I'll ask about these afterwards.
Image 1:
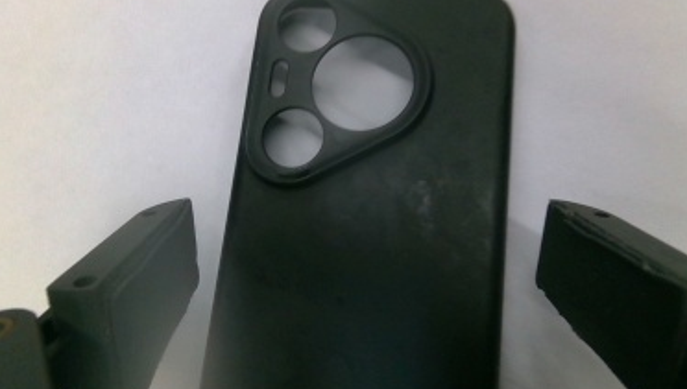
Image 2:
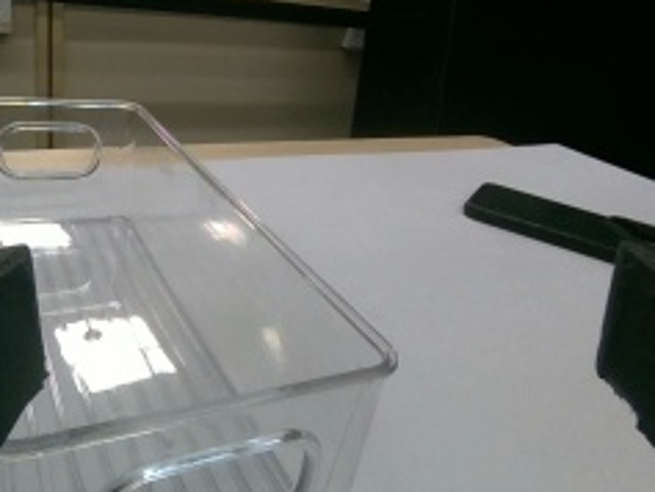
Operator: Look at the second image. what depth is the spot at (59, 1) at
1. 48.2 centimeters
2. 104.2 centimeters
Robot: 2
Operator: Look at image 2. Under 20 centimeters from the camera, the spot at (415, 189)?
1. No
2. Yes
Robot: 1
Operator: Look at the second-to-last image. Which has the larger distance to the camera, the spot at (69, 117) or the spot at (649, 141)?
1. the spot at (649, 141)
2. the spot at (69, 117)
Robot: 2
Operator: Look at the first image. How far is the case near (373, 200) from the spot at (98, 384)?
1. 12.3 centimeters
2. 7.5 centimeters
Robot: 2
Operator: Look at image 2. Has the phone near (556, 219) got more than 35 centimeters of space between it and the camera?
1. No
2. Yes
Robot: 2
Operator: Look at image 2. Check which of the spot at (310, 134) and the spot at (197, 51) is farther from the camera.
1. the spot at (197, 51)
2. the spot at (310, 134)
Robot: 2
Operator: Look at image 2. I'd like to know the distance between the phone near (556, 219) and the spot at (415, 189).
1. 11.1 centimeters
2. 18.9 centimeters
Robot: 1
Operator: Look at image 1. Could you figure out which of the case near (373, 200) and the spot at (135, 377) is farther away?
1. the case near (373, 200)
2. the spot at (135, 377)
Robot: 1
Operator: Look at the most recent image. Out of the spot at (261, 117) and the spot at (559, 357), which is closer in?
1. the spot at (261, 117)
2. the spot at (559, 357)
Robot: 2
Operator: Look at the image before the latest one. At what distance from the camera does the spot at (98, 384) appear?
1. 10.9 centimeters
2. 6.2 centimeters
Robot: 2
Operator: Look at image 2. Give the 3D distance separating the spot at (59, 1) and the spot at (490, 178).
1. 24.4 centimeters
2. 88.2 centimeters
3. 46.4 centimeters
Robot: 2
